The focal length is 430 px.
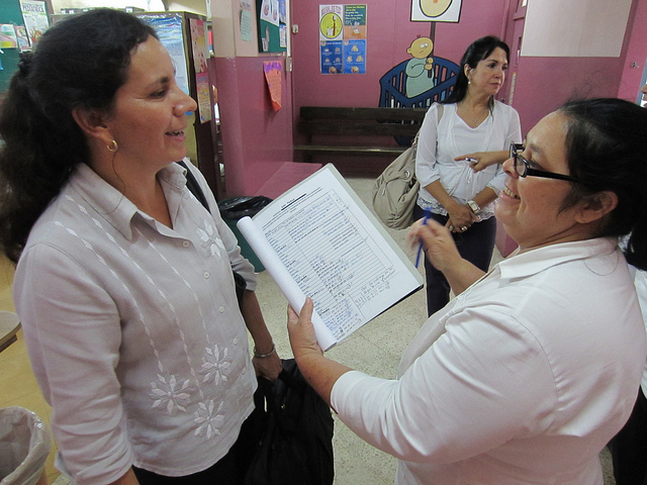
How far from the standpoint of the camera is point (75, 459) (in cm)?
80

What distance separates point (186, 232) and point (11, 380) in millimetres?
2213

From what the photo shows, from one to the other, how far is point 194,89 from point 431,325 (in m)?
2.90

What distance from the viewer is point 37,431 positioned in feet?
4.50

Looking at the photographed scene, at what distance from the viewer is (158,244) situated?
2.95 ft

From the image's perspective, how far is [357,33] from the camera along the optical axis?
226 inches

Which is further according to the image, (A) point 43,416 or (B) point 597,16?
(B) point 597,16

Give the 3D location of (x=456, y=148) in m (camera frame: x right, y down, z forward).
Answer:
(0.65, -0.46, 2.09)

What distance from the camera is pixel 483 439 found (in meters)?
0.73

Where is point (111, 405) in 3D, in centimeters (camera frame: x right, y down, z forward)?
(-41, 32, 82)

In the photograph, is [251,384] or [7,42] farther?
[7,42]

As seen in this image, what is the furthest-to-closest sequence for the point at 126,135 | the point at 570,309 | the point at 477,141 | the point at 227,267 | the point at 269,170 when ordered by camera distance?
1. the point at 269,170
2. the point at 477,141
3. the point at 227,267
4. the point at 126,135
5. the point at 570,309

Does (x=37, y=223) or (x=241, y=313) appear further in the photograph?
(x=241, y=313)

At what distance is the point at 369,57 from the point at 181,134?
5.47 m

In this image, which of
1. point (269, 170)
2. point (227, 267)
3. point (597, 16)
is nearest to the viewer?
point (227, 267)

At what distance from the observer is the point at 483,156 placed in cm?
201

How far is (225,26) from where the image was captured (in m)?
3.26

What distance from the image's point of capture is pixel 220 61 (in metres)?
3.39

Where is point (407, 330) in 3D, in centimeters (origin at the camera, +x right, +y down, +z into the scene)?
(55, 57, 276)

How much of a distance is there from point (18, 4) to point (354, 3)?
381cm

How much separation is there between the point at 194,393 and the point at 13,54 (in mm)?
3716

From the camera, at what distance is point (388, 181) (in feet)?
7.82

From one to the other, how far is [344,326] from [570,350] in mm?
522
